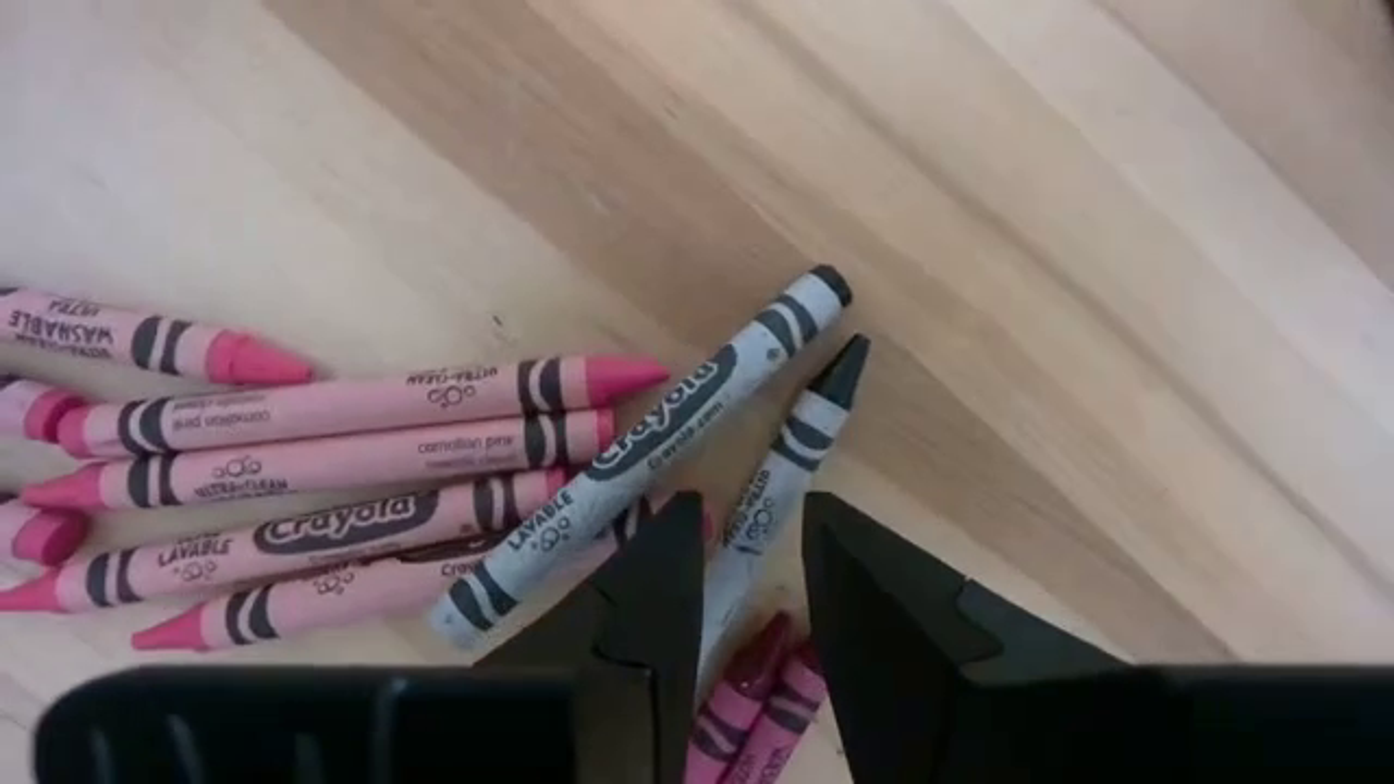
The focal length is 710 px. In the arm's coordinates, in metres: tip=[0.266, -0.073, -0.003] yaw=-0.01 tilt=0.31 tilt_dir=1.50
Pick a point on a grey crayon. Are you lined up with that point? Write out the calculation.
Grey crayon: pixel (767, 506)
Going straight down, the gripper lands at: (756, 510)
Error right in the picture ≈ 0.001 m
Error up in the picture ≈ 0.000 m
Picture right, in the arm's axes = (cos(yaw), sin(yaw)) = (cos(-0.01), sin(-0.01)) = (1.000, -0.010)
Picture up, in the arm's axes = (-sin(yaw), cos(yaw)) = (0.010, 1.000)
Move = error right * picture right + error up * picture up = 0.001 * (1.000, -0.010) + 0.000 * (0.010, 1.000) = (0.001, 0.000) m
New position = tip + move = (0.266, -0.073) + (0.001, 0.000) = (0.267, -0.073) m
Length of the move = sqrt(0.001^2 + 0.000^2) = 0.001 m
Lined up (within 0.02 m)? 0.001 < 0.02, so yes
